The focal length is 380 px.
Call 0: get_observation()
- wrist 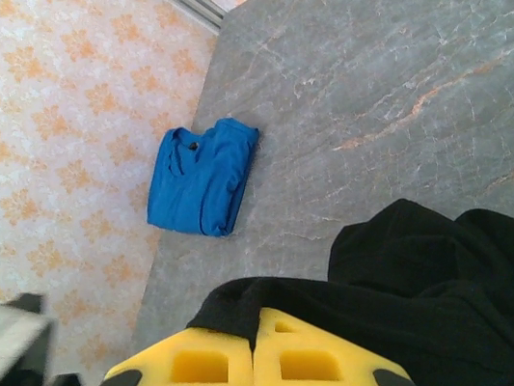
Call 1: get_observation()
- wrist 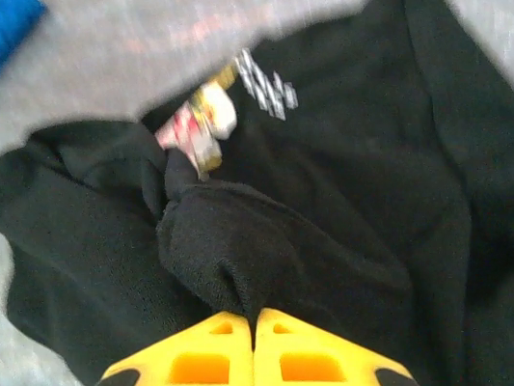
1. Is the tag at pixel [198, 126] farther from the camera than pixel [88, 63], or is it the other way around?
Pixel [88, 63]
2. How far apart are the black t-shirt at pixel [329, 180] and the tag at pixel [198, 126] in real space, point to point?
About 11.3 cm
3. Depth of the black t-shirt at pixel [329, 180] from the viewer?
About 26.2 cm
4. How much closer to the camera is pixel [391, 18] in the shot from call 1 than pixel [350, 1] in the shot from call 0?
15.4 cm
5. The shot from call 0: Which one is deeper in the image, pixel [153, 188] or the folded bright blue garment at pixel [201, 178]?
Pixel [153, 188]
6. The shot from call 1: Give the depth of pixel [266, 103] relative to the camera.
About 29.7 cm
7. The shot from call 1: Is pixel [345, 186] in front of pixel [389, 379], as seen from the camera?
No
